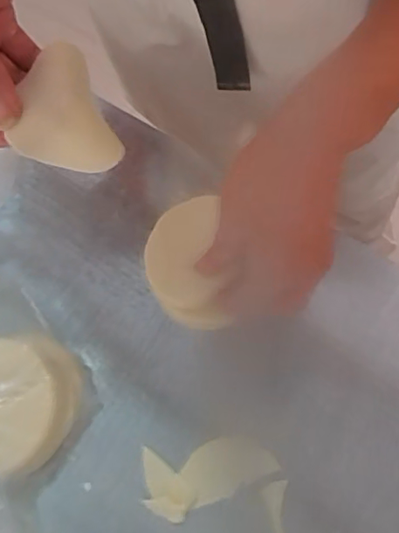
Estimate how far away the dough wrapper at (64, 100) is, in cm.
32.0
